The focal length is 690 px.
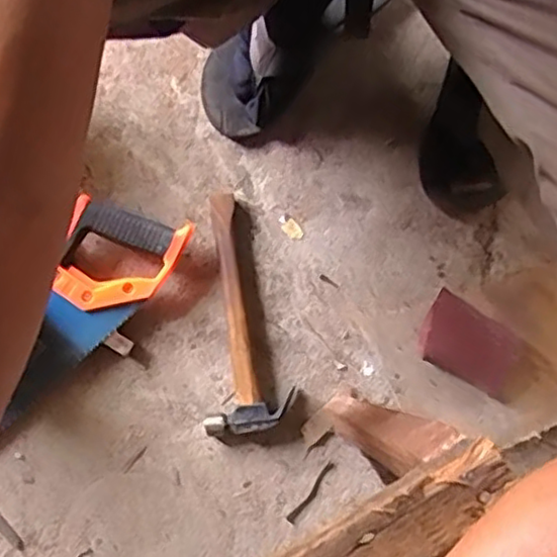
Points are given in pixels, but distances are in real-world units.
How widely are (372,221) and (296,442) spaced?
9.60 inches

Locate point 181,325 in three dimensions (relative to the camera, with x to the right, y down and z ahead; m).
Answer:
(-0.102, 0.049, 0.716)

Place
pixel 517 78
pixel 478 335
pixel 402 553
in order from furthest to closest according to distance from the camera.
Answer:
1. pixel 478 335
2. pixel 517 78
3. pixel 402 553

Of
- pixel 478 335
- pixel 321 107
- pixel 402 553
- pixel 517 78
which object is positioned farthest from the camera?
pixel 321 107

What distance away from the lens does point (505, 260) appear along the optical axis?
2.395ft

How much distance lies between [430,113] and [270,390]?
350mm

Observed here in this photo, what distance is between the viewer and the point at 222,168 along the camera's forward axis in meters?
0.75

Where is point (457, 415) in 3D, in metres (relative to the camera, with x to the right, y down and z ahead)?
(0.177, 0.136, 0.686)

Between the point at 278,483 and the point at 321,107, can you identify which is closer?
the point at 278,483

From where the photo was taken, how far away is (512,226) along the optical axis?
73.6 centimetres

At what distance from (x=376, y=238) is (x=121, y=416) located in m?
0.32

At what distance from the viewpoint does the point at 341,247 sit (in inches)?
28.75

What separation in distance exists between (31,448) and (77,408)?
58 millimetres

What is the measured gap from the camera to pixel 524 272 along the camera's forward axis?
72.5 centimetres

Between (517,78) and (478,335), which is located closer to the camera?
(517,78)

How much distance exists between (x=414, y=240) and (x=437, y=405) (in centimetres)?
17.4

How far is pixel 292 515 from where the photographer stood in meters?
0.68

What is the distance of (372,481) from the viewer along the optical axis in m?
0.69

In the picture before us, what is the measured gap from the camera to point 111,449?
2.284 ft

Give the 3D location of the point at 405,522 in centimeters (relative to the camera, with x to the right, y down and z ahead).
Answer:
(5.2, 10.0, 28.4)

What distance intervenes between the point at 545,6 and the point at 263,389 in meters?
0.43

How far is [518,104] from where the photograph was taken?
1.577 feet
